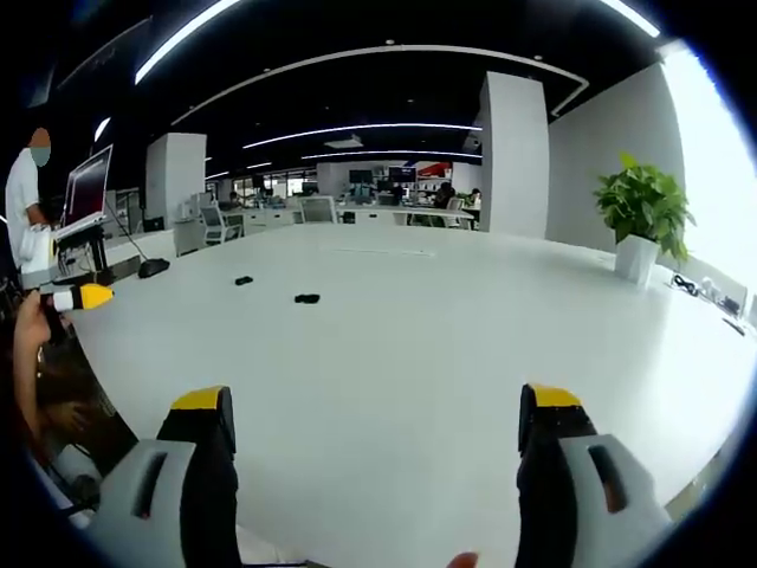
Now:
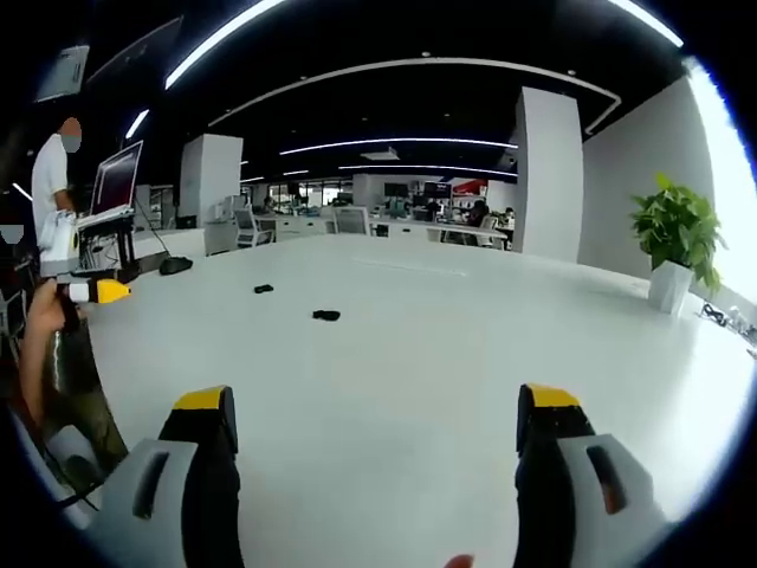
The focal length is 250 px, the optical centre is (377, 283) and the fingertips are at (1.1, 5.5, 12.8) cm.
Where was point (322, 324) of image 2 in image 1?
[305, 310]
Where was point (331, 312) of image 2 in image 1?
[312, 296]
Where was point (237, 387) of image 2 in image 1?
[233, 386]
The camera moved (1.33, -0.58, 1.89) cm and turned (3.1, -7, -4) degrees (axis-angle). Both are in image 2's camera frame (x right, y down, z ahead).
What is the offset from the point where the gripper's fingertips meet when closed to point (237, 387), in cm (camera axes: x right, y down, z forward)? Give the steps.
Match in image 1: (233, 386)
Lens distortion: too large to triangulate
Depth ≈ 17.2 cm
Right of the camera ≈ -11.8 cm
Down from the camera ≈ 8.7 cm
From the fingertips = (right, down, depth) - fingertips = (-11.8, 8.7, 17.2) - (1.1, 5.5, 12.8) = (-12.9, 3.2, 4.4) cm
Between the fingers? no
